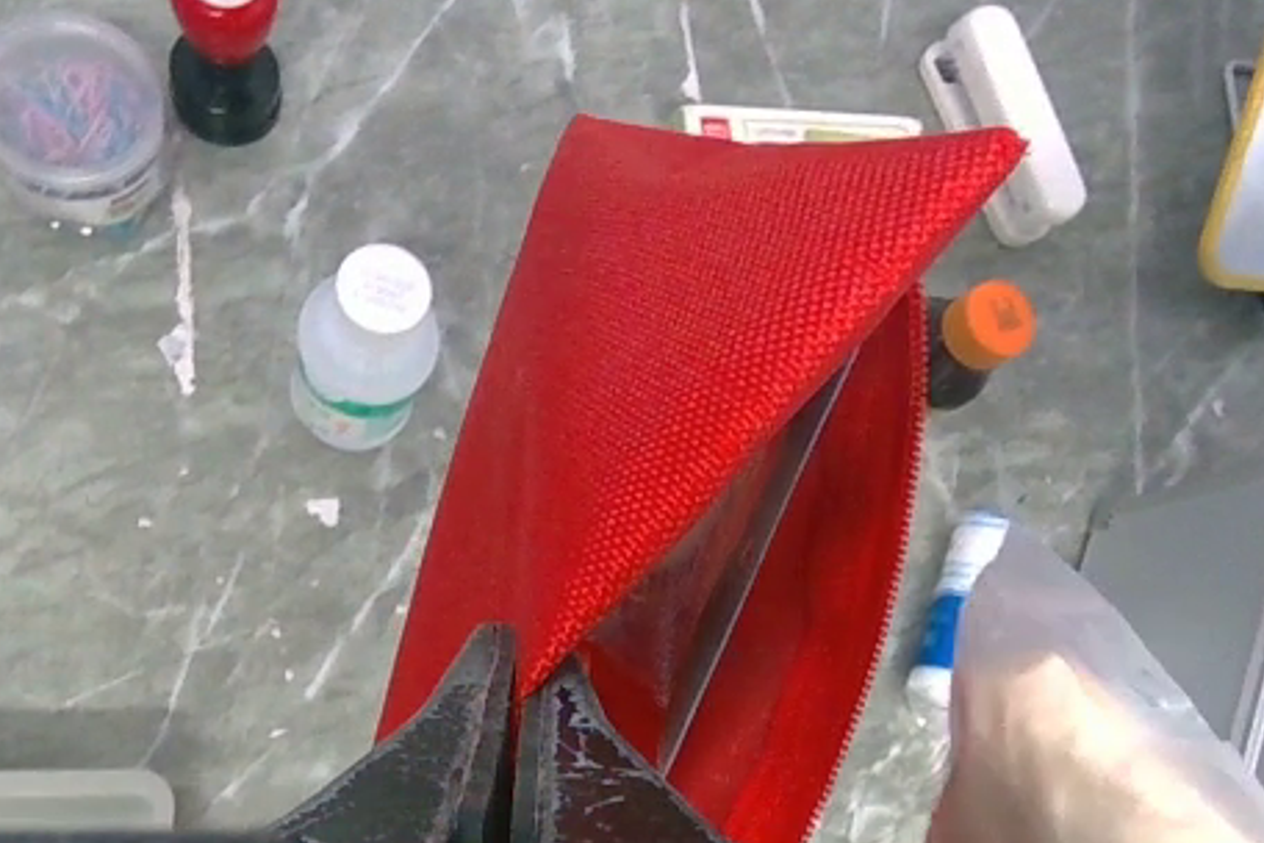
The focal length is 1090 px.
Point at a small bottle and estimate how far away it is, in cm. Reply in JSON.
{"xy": [985, 325], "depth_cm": 38.6}
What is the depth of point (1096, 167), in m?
0.545
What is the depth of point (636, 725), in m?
0.186
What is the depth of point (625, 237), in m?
0.153
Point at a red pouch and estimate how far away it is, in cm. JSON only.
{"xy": [697, 281], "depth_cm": 13.5}
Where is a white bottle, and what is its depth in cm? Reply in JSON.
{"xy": [370, 336], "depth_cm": 32.5}
